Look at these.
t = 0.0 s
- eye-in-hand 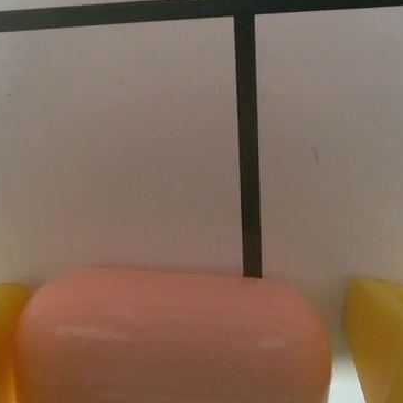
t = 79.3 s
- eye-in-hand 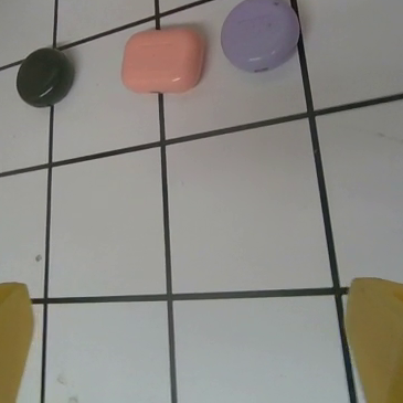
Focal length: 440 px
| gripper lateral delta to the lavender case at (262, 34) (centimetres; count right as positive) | 4.8 |
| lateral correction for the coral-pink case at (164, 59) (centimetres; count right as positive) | -1.2 |
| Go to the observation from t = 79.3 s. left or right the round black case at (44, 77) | left |
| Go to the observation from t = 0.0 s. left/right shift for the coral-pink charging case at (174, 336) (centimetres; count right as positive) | -0.3 |
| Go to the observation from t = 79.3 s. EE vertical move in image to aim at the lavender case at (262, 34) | up |
